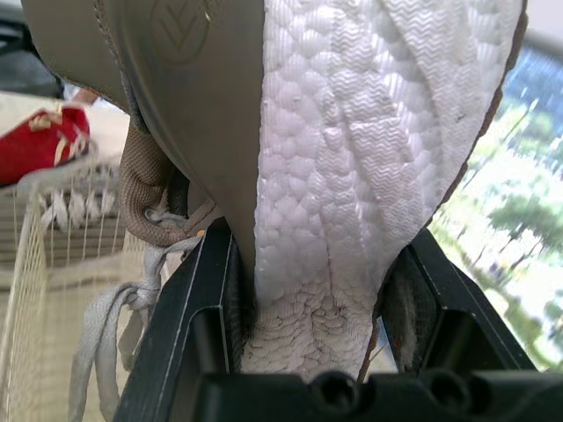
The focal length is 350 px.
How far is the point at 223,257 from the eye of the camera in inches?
2.72

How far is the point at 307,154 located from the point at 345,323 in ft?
0.146

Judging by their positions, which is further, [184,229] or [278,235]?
[184,229]

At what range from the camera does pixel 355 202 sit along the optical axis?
6.0 cm

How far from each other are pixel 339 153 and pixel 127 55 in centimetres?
4.4

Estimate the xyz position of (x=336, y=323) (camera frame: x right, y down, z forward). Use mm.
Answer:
(13, 27, 82)

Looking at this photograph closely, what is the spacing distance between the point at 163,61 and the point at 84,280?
1.163 ft

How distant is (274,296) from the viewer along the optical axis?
0.240 feet

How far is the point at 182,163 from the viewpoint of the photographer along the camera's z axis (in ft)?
0.229

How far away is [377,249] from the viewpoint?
67 millimetres

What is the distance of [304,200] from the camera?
2.37 inches

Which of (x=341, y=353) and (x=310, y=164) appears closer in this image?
(x=310, y=164)

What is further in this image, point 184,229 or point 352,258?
point 184,229

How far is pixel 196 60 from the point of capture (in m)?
0.060

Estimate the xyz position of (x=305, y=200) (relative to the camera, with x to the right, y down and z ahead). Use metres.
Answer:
(0.004, -0.002, 0.060)

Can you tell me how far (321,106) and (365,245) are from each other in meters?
0.027

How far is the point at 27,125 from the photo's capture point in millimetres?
462

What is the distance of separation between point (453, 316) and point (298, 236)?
3.1cm

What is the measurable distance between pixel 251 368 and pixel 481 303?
2.12 inches

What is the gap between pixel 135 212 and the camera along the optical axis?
9.4 centimetres

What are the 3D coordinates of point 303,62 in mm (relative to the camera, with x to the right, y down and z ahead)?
(4, -24, 55)
